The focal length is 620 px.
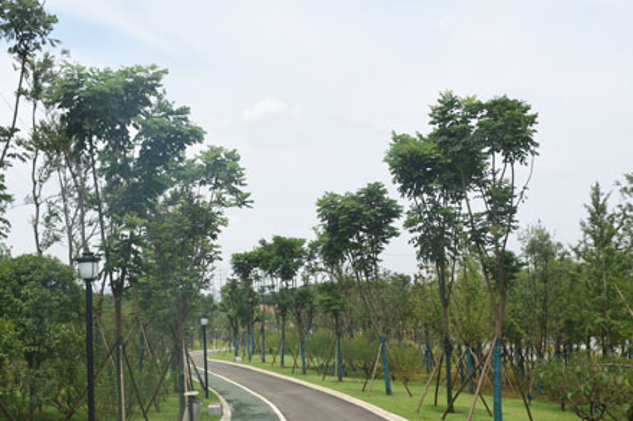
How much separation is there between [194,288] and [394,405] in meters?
11.4

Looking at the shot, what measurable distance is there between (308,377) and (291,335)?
1454 cm

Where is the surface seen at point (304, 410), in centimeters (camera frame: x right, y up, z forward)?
(-59, -968, 2932)

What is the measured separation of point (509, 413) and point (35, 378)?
22.2 m

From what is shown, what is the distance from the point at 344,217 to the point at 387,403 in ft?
37.0

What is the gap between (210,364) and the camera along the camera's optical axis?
64293 millimetres

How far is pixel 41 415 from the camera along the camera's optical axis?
26489 mm

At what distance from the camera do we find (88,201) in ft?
104

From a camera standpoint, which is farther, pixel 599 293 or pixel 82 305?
pixel 599 293

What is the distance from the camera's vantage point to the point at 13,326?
76.9 ft

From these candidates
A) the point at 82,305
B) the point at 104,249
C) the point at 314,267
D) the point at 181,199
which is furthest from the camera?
the point at 314,267

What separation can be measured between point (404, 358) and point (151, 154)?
96.6 ft

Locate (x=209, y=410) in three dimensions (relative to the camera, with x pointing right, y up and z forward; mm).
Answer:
(-4918, -9198, 27496)

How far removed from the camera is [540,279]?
40.6m

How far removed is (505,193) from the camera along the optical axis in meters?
26.0

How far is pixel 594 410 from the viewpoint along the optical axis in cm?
2957

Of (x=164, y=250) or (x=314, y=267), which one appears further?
(x=314, y=267)

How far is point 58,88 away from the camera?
72.4 feet

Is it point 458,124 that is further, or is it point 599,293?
point 599,293

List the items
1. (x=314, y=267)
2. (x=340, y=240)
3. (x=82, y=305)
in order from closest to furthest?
(x=82, y=305) < (x=340, y=240) < (x=314, y=267)

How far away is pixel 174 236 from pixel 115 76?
9.04m

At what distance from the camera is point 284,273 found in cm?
5347

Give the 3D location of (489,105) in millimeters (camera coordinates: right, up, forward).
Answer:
(7035, 4255, 26325)
